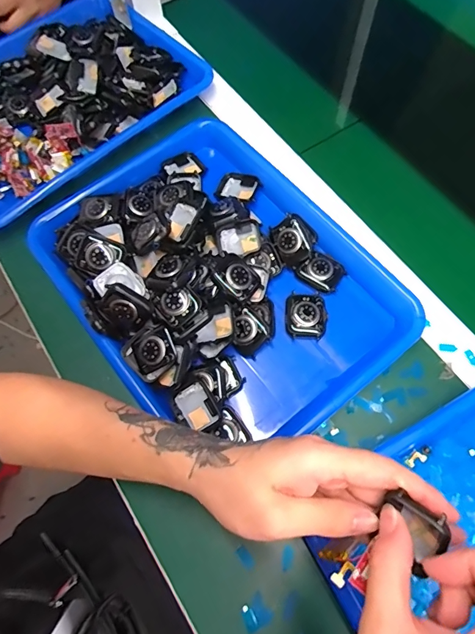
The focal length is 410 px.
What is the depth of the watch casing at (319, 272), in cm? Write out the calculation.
Edges: (296, 267), (334, 291)
Real span ≈ 4.4 cm
Span in the image = sqrt((334 - 296)^2 + (291 - 267)^2) = 45 px
Distance from the camera = focal length * real span / span in the image = 410 * 4.4 / 45 = 40.1 cm
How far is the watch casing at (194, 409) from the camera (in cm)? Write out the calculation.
Edges: (183, 387), (209, 429)
Real span ≈ 4.2 cm
Span in the image = sqrt((209 - 183)^2 + (429 - 387)^2) = 49 px
Distance from the camera = focal length * real span / span in the image = 410 * 4.2 / 49 = 35.1 cm
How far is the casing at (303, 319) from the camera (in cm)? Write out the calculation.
Edges: (307, 295), (307, 338)
Real span ≈ 4.1 cm
Span in the image = 338 - 295 = 43 px
Distance from the camera = focal length * real span / span in the image = 410 * 4.1 / 43 = 39.1 cm
